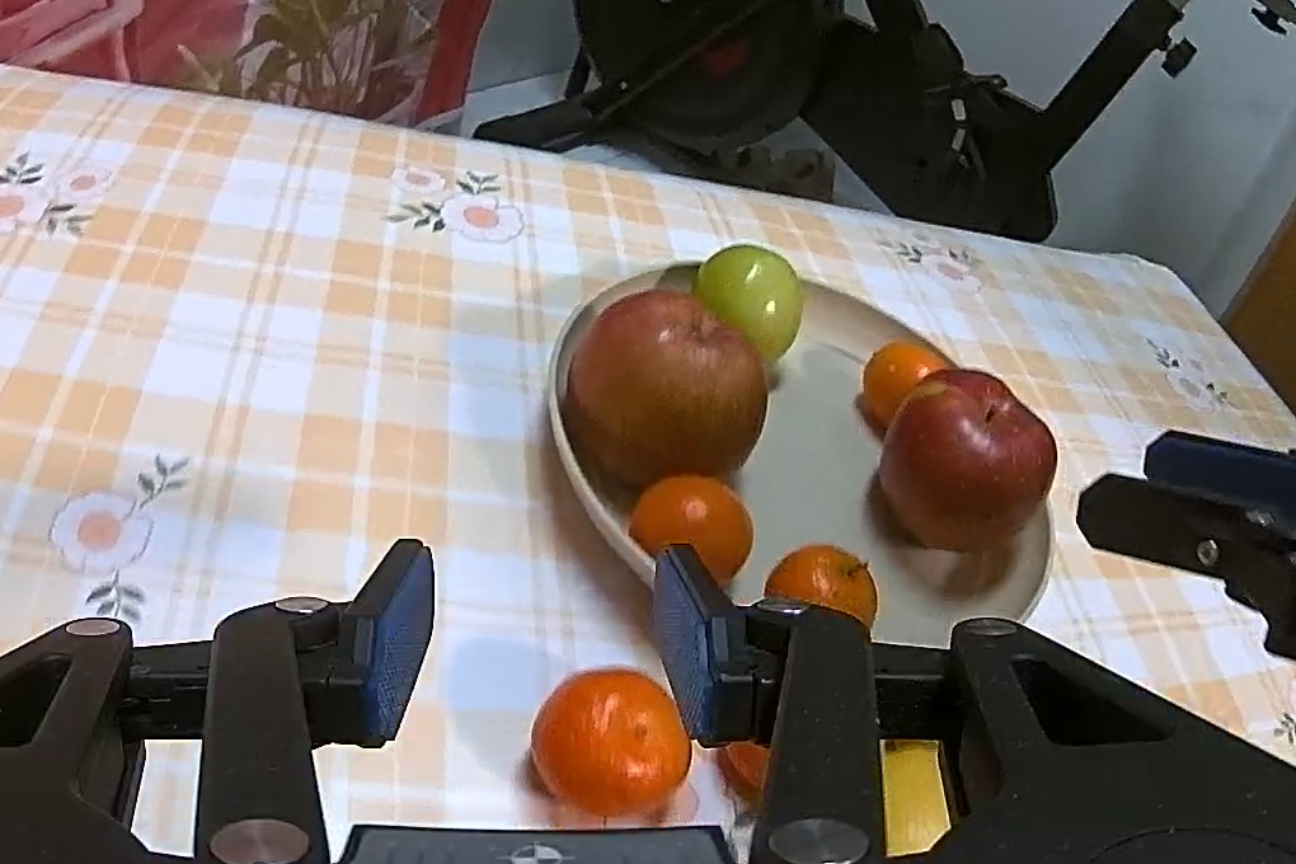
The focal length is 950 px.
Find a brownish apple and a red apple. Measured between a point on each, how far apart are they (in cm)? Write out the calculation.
Brownish apple: pixel (667, 389), depth ≈ 28.3 cm
Red apple: pixel (968, 459), depth ≈ 28.9 cm
Offset in the image plane ≈ 10.6 cm
Depth offset = 28.9 - 28.3 = 0.6 cm
Total distance = √(offset in the image plane² + depth offset²) = √(10.6² + 0.6²) = 10.6 cm
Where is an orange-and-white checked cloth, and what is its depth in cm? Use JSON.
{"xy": [51, 370], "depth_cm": 29.7}
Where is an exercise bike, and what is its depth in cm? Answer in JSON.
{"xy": [877, 14], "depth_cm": 120.3}
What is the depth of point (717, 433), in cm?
28.5
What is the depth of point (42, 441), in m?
0.274
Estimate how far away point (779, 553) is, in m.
0.307
